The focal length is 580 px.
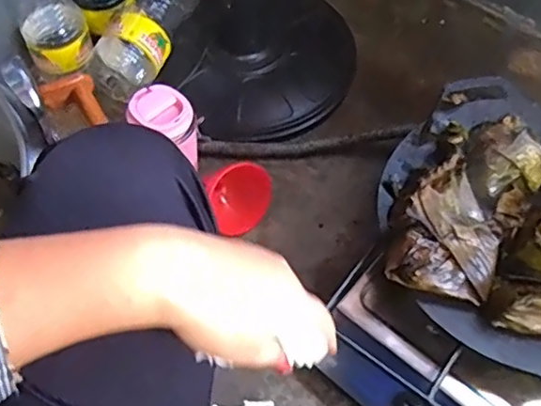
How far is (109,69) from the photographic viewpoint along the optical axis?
34.95 inches

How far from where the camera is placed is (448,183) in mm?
639

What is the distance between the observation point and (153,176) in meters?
0.429

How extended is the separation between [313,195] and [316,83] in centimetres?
19.5

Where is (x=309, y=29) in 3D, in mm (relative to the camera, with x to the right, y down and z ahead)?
(63, -289, 983)

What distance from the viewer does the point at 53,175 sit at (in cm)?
40.2

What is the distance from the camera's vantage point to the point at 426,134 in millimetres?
749

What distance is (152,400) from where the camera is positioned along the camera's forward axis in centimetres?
39.9

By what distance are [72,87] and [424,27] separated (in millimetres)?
705

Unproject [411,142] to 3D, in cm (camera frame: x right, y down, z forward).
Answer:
(17.4, -7.5, 74.3)

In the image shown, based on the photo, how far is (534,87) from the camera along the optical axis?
1.012 m

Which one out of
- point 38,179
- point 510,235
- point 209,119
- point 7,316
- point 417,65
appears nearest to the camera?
point 7,316

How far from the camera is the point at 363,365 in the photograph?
69.9 centimetres

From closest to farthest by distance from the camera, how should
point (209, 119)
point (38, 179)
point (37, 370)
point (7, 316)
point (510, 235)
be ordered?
point (7, 316)
point (37, 370)
point (38, 179)
point (510, 235)
point (209, 119)

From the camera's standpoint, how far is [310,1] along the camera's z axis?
992mm

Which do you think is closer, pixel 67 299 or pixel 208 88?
pixel 67 299

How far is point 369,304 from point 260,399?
0.614ft

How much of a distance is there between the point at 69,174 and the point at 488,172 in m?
0.491

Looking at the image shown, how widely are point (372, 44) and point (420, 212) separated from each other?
0.503m

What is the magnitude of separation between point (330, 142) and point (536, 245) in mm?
362

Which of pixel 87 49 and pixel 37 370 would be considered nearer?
pixel 37 370

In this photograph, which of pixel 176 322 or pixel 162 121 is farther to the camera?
pixel 162 121

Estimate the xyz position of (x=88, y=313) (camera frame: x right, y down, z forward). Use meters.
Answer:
(-0.095, 0.058, 0.293)
